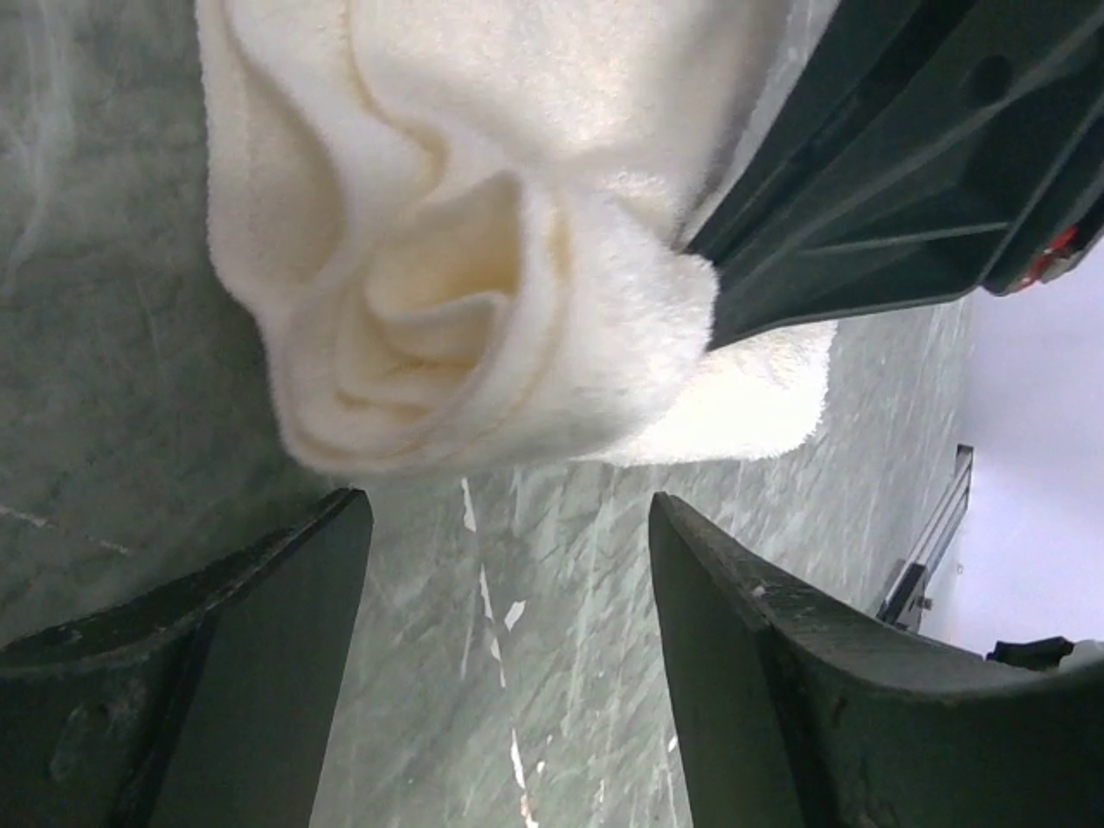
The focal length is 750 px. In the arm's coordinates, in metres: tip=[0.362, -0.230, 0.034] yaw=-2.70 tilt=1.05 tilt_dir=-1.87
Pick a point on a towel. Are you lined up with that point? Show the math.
Towel: pixel (470, 145)
Going straight down, the gripper lands at: (405, 477)
Error right in the picture ≈ -0.003 m
Error up in the picture ≈ 0.069 m
Picture right, in the arm's axes = (cos(yaw), sin(yaw)) = (cos(-2.70), sin(-2.70)) = (-0.904, -0.427)
Picture up, in the arm's axes = (-sin(yaw), cos(yaw)) = (0.427, -0.904)
Move = error right × picture right + error up × picture up = -0.003 × (-0.904, -0.427) + 0.069 × (0.427, -0.904) = (0.032, -0.061) m
Target = tip + move = (0.362, -0.230) + (0.032, -0.061) = (0.394, -0.291) m
Length of the move = √(0.032² + (-0.061)²) = 0.069 m
Lined up (within 0.02 m)? 0.069 ≥ 0.02, so no
